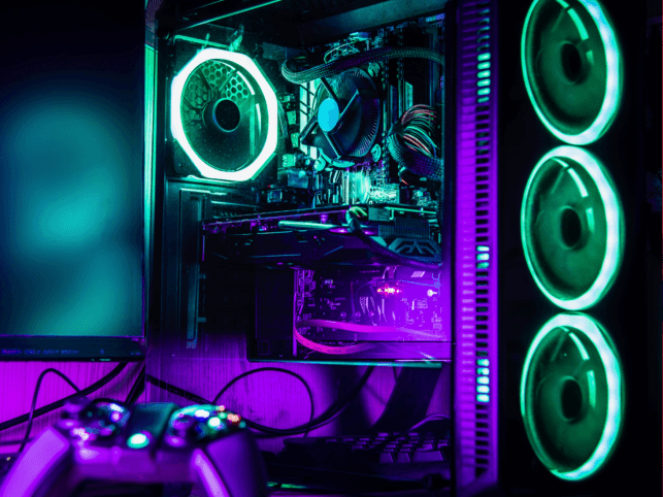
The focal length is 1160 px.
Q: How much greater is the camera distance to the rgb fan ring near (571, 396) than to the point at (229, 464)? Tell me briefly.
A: Approximately 0.140 meters.
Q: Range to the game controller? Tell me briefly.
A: The depth is 0.695 meters.
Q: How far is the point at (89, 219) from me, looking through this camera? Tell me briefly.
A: It's 0.862 meters away.
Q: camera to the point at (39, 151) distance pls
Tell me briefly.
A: Roughly 0.849 meters.
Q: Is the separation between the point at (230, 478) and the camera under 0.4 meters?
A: No
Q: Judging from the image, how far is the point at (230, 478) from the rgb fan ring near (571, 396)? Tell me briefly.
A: ~0.280 meters
